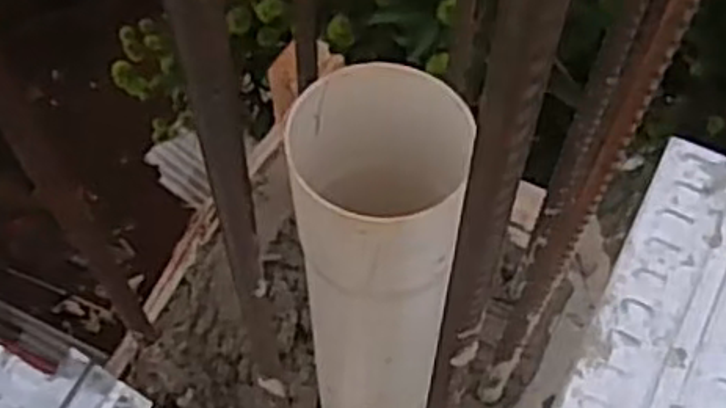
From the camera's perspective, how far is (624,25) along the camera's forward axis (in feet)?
4.511

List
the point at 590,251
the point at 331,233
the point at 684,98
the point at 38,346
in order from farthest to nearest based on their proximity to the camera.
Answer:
1. the point at 684,98
2. the point at 590,251
3. the point at 38,346
4. the point at 331,233

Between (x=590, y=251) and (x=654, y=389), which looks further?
(x=590, y=251)

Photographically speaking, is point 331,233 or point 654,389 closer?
point 331,233

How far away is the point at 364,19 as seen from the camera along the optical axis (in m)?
1.764

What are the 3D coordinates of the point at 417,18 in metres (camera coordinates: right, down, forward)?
(0.084, -0.283, 1.499)

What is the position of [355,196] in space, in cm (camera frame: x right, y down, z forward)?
(-0.4, -0.3, 44.2)

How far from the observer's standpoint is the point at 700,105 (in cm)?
139.8

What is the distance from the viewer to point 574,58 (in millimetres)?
1441

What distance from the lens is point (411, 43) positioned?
151.1cm

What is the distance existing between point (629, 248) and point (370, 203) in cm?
32.7

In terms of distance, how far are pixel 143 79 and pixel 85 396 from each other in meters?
1.862

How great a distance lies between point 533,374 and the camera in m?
0.688

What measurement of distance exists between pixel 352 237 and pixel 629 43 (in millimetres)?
1070

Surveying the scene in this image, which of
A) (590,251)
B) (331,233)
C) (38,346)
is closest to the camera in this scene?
(331,233)

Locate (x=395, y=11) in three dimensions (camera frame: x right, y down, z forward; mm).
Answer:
(53, -306, 1570)

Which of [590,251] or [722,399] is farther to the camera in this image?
[590,251]

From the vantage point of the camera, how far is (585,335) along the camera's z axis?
685 millimetres

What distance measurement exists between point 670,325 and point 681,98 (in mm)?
783

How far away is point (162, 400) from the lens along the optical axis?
674 millimetres

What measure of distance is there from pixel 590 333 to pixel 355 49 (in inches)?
45.83

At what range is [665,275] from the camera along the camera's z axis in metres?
0.701
